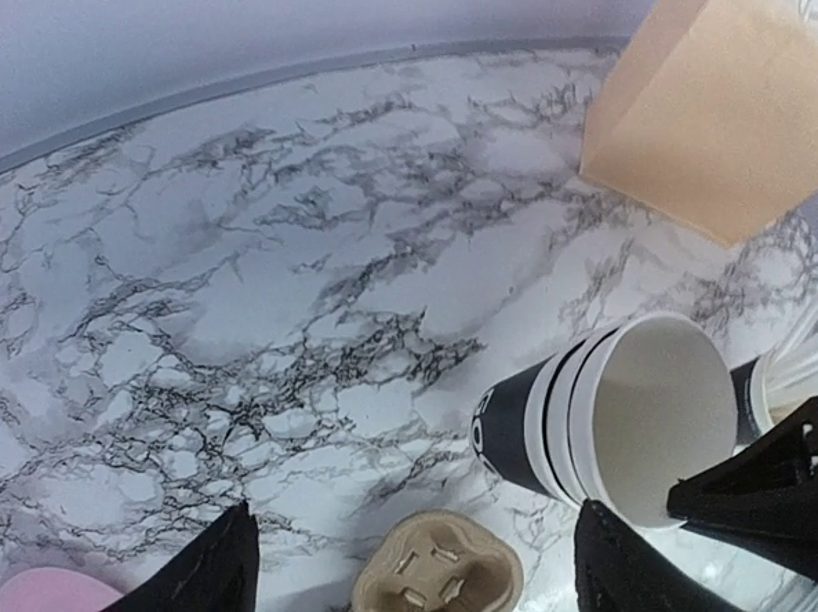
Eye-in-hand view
### Give the two-axis move, ignoring depth, that centers the gripper on the pink plate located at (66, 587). Use a full sentence.
In its own frame, the gripper should go toward the pink plate by 10.4 inches to the left and 8.6 inches down.

### How much does the wrist need to advance for the fingertips to be even with the brown paper bag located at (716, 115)? Use a full sentence.
Moving straight along its axis, the tool tip reaches the level of the brown paper bag after 11.0 inches.

### Tell me whether the brown paper bag is left or right of the end effector. Use a full sentence.
To bring the tool in line with the brown paper bag, nudge it right.

### Still short of the pink plate after the jaws advance 5 inches straight ahead?
No

